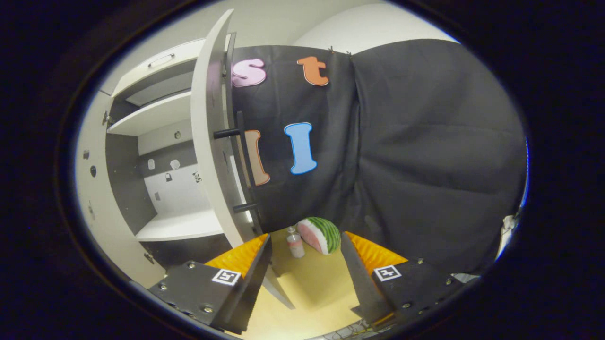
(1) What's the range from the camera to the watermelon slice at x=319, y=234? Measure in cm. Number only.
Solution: 56.0
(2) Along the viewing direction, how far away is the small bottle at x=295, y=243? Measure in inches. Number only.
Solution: 21.5
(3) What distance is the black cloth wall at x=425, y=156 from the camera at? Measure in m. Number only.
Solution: 0.466
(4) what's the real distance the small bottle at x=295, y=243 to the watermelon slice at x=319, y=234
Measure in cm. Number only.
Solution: 10.5
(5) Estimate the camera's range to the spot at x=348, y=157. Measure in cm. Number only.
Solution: 81.2
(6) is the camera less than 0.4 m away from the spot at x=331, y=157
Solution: no
